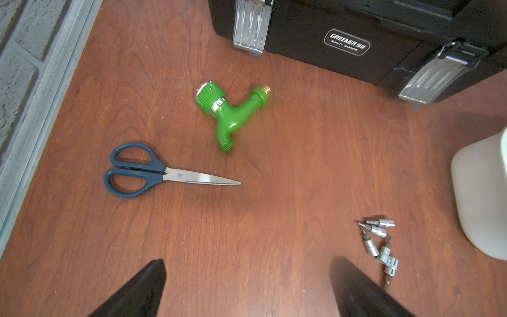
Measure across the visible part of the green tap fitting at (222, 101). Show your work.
Physical size ≈ 7.0 cm
Edges: (202, 85), (246, 120)
Size in pixels = √((246 - 202)² + (120 - 85)²) = 56 px
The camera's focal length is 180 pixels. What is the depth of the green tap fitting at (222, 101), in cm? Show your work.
Depth = focal length · physical size / size in pixels = 180 · 7.0 / 56 = 22.5 cm
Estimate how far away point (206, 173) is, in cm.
23.7
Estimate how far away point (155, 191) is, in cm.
22.7
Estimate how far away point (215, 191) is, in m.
0.232
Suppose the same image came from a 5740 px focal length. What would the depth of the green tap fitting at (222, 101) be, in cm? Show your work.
Depth = focal length · physical size / size in pixels = 5740 · 7.0 / 56 = 717.5 cm
